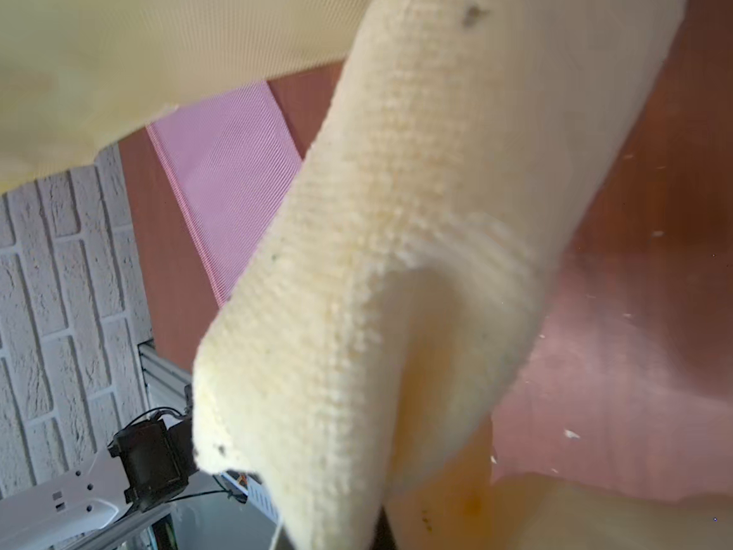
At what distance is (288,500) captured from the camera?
6.6 centimetres

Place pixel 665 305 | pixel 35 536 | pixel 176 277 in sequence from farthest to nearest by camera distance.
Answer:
pixel 176 277 > pixel 35 536 > pixel 665 305

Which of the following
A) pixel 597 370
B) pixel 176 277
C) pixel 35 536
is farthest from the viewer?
pixel 176 277

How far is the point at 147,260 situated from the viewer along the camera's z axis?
66.3 cm

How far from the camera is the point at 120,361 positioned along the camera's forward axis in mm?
763

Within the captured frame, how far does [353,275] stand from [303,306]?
0.01m

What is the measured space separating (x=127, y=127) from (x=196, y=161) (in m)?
0.29

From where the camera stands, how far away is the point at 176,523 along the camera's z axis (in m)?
0.85

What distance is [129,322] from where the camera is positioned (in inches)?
30.13

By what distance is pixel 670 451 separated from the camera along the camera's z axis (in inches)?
8.90

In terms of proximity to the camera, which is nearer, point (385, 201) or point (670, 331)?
point (385, 201)

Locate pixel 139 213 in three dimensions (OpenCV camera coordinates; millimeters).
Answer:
(-359, -91, 648)

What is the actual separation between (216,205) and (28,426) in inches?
20.63

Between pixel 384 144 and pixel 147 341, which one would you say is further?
pixel 147 341

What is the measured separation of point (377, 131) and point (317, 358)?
0.03 meters

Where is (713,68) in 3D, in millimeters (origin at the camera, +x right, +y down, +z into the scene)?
(142, -80, 177)

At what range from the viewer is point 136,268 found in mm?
763

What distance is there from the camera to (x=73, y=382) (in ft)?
2.35

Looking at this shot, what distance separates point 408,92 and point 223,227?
44.3 cm

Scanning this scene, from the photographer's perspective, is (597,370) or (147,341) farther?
(147,341)

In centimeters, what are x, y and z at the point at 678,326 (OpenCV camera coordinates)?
(14.5, 2.2, 20.9)

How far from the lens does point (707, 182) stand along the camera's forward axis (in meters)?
0.19

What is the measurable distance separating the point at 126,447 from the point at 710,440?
0.55 m
